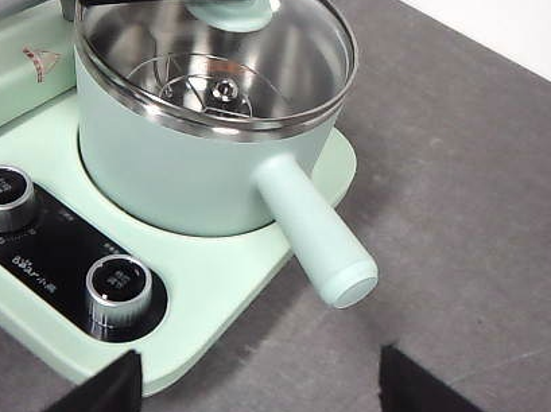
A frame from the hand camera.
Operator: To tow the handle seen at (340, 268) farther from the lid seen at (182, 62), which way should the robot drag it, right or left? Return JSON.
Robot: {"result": "right"}
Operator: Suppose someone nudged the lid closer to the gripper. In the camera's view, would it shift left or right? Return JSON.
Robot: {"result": "right"}
